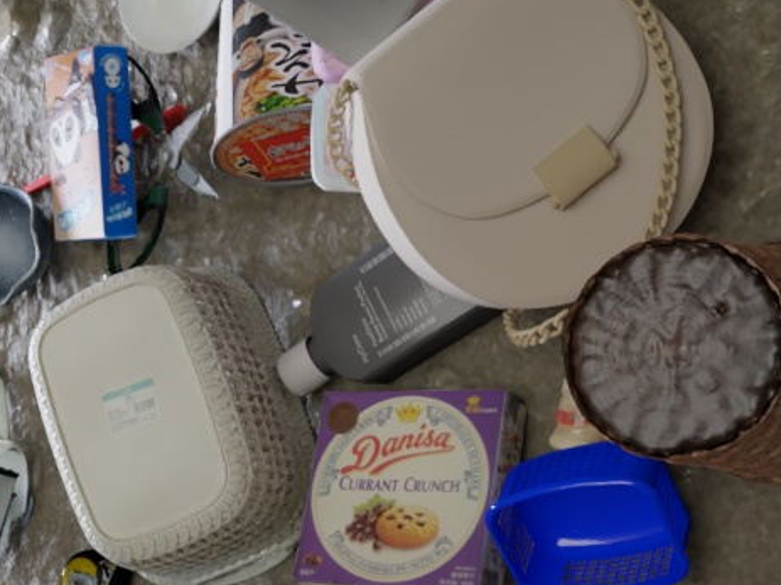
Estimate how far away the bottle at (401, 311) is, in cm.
111.6
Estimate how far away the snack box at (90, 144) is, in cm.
125.0
